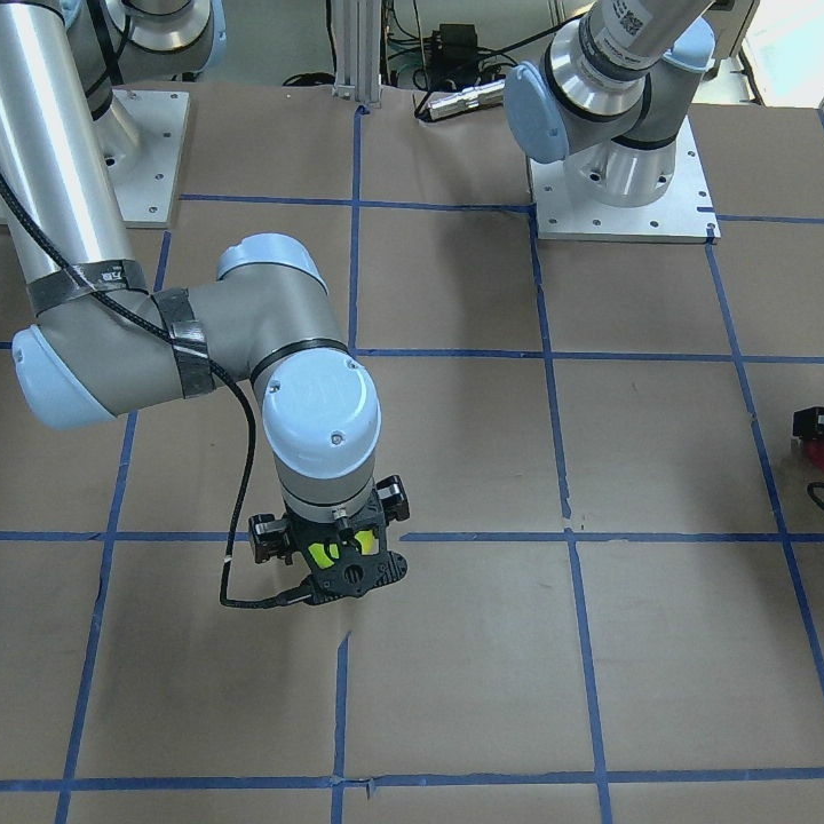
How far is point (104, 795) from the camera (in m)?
0.72
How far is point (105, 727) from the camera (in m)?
0.75
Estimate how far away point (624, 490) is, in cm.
89.7
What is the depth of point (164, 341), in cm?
54.9
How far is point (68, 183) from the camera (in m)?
0.54
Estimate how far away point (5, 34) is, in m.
0.52
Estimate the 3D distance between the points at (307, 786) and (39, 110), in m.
0.60
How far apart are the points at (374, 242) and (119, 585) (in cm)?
53.2
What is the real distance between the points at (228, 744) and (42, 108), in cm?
55.8
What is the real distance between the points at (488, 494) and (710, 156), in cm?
64.9
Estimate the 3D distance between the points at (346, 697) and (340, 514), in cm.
25.4
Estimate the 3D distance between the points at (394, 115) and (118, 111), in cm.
38.4
